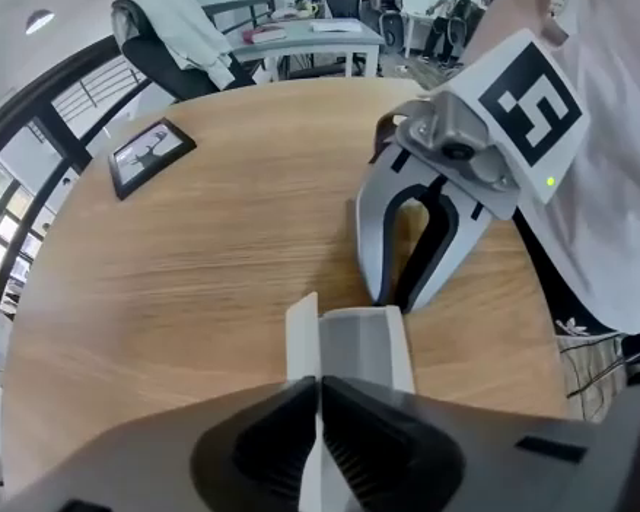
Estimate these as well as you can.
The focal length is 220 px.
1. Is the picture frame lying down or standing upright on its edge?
It is lying down on the table.
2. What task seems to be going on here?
Handling a white folded piece with two grippers
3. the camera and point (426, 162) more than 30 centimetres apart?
No.
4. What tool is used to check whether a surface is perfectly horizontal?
A spirit level
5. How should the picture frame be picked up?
Grip it gently by its edges so the front doesn't get scratched or smudged.
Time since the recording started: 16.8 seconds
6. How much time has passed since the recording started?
16.8 seconds have passed since the recording started.
